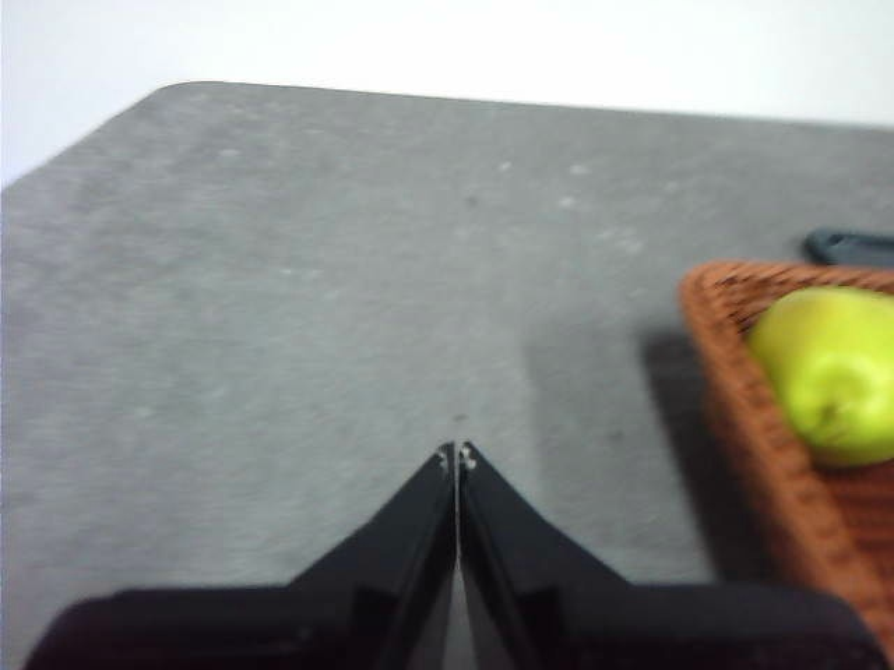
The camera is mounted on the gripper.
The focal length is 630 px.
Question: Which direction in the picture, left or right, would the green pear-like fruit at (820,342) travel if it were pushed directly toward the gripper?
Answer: left

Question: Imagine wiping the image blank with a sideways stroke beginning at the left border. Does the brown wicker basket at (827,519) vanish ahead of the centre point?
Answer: no

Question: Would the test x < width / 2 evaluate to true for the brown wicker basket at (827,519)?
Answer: no

